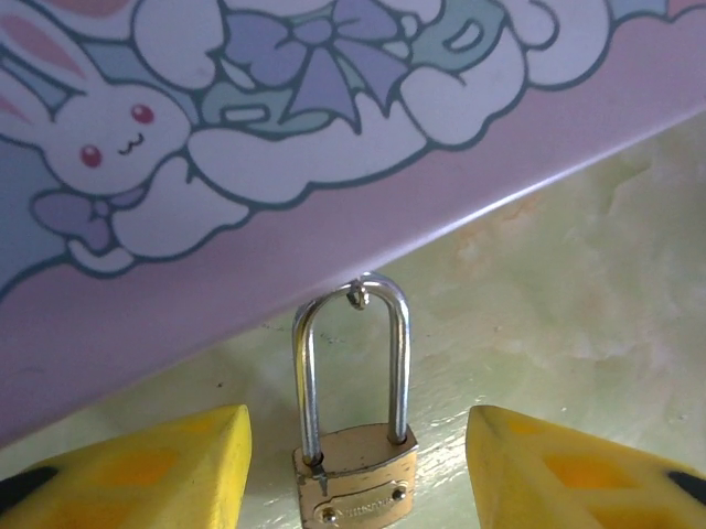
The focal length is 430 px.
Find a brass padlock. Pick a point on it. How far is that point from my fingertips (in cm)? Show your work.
Where the fingertips would meet: pixel (358, 399), depth ≈ 9.5 cm
Brass padlock: pixel (354, 471), depth ≈ 9.9 cm
Forward = object depth − fingertip depth = 9.9 − 9.5 = 0.4 cm
Right of the fingertips ≈ -0.1 cm
Down from the fingertips ≈ 1.8 cm
Straight-line distance = √(forward² + right² + down²) = √(0.4² + (-0.1)² + 1.8²) = 1.8 cm
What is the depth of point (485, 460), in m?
0.081
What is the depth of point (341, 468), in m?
0.099
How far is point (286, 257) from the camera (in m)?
0.047
